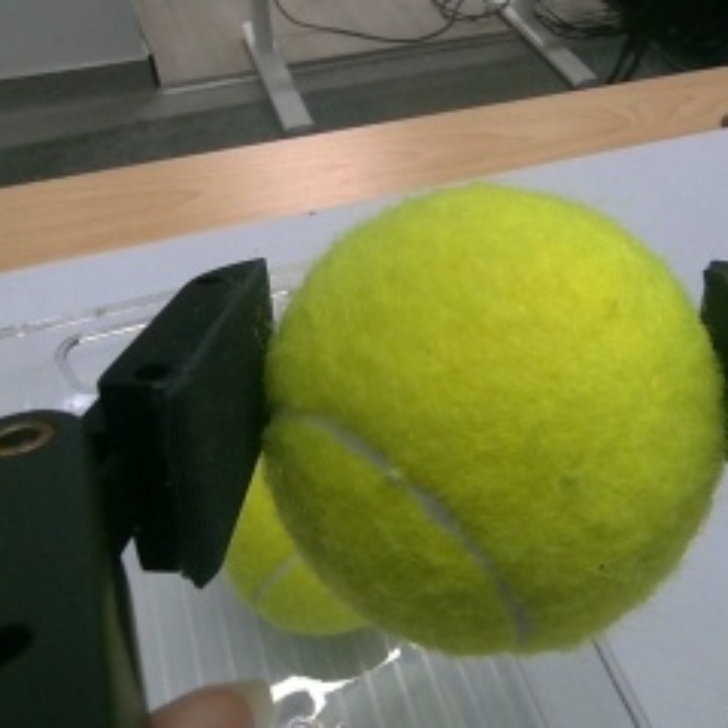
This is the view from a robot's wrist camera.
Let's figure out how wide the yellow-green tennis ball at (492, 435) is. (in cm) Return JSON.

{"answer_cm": 6.6}

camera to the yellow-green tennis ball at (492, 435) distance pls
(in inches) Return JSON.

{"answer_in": 3.2}

